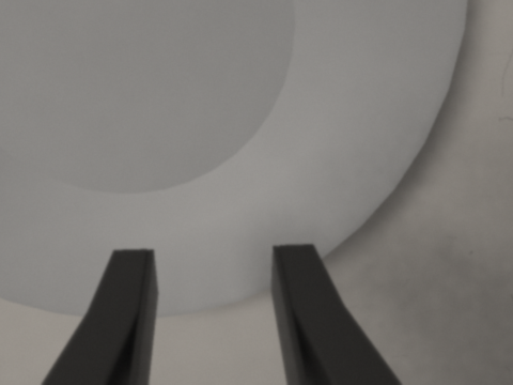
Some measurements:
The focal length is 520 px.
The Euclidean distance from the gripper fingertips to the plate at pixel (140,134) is 3.3in.
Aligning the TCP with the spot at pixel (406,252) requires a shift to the right.
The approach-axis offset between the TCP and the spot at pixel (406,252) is 3.4in.
